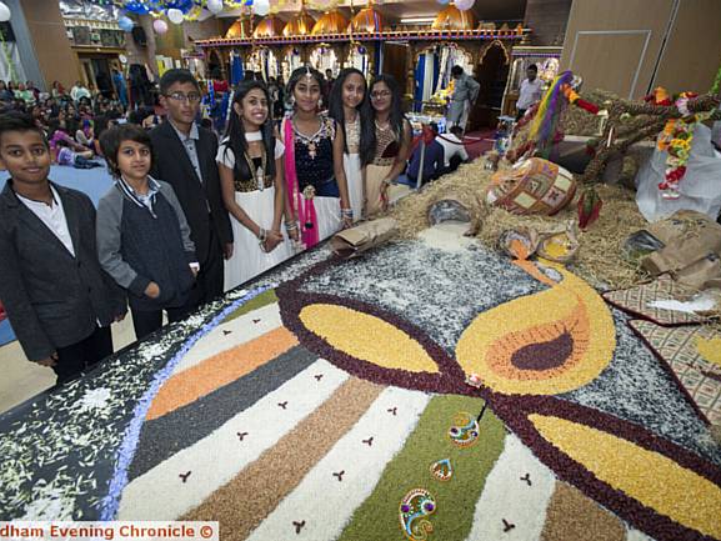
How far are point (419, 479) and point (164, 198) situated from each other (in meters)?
1.34

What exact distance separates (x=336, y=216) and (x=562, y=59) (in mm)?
3582

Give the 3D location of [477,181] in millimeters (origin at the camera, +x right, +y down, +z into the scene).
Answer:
(1071, -811, 3511)

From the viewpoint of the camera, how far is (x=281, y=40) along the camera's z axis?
38.4ft

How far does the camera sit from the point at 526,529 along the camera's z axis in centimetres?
91

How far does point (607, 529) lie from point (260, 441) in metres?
0.90

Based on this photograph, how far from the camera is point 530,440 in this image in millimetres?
1122

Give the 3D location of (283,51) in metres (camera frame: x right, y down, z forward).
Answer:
(-2.44, -6.89, 12.09)

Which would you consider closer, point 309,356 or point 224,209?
point 309,356

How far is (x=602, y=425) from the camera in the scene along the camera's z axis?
1.19 m

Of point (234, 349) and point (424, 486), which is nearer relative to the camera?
point (424, 486)

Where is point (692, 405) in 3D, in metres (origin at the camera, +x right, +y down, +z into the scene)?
(1.09, 0.44, 1.27)

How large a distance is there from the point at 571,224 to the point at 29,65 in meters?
16.5

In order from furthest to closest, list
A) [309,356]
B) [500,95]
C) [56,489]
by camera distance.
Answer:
1. [500,95]
2. [309,356]
3. [56,489]

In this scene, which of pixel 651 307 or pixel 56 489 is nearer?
pixel 56 489

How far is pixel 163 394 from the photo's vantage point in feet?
3.92

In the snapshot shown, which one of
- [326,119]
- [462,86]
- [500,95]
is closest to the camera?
[326,119]

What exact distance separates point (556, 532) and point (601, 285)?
1.43 metres

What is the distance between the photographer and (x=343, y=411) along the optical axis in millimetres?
1184

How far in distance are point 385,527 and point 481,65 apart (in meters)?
11.3

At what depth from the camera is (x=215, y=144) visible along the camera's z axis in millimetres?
1905

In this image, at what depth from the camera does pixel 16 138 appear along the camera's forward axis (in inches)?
46.5

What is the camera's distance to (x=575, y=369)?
1411 millimetres
